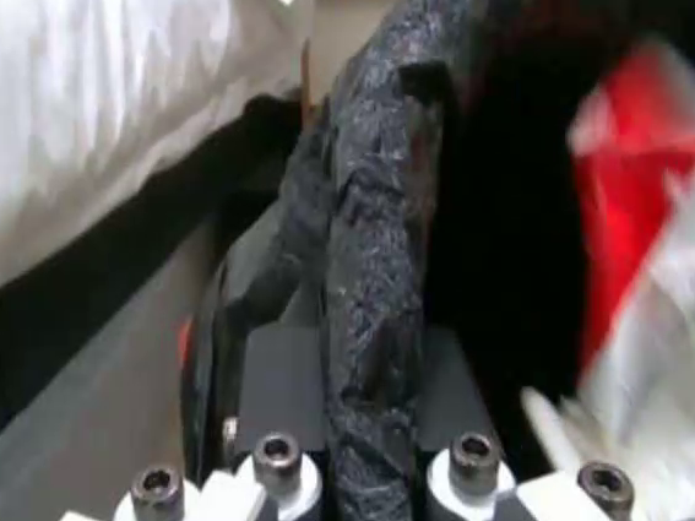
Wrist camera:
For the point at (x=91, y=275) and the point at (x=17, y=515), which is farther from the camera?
the point at (x=91, y=275)
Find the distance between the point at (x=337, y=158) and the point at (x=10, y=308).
~0.493 m
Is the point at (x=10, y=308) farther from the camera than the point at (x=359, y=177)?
yes
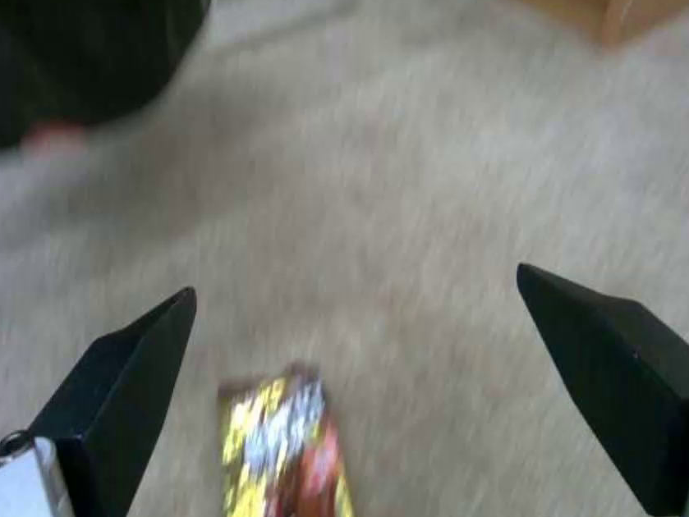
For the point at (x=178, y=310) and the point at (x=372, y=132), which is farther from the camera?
the point at (x=372, y=132)
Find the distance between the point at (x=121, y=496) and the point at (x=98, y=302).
~0.267 m
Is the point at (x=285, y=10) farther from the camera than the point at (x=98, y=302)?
yes
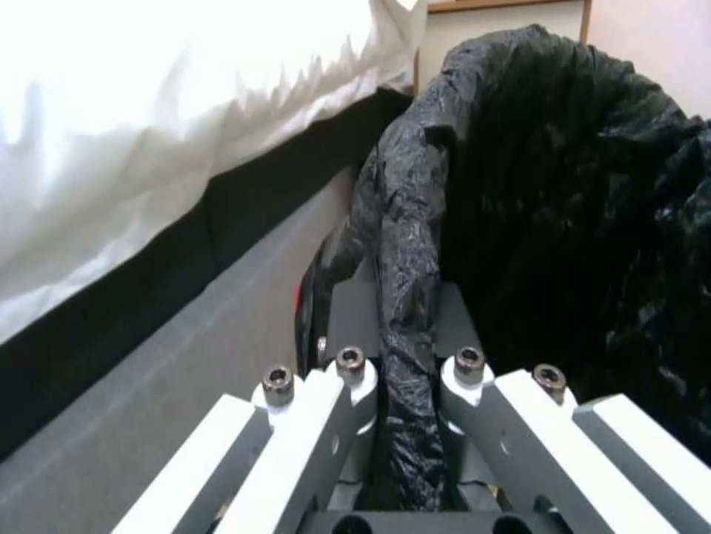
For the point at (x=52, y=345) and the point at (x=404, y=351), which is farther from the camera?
the point at (x=52, y=345)
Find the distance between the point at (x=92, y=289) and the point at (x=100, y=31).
~0.170 m
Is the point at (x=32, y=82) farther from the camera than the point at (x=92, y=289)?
no
